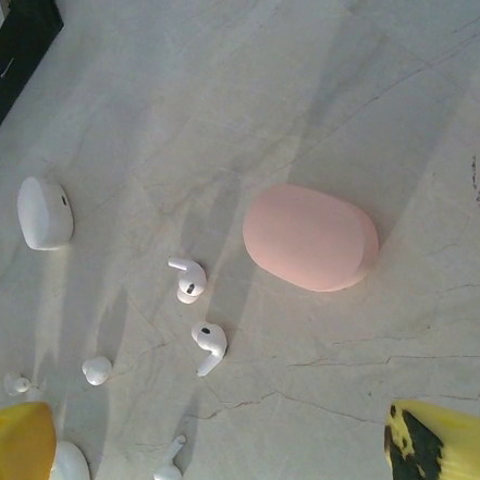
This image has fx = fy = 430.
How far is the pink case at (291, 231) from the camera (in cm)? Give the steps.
Physical size ≈ 6.0 cm
Opposite edges: (246, 213), (373, 264)
Size in pixels = sqrt((373 - 246)^2 + (264 - 213)^2) = 137 px
Depth = focal length * physical size / size in pixels = 430 * 6.0 / 137 = 18.8 cm
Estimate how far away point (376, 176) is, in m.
0.187
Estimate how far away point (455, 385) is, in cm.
16.6
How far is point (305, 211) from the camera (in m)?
0.180
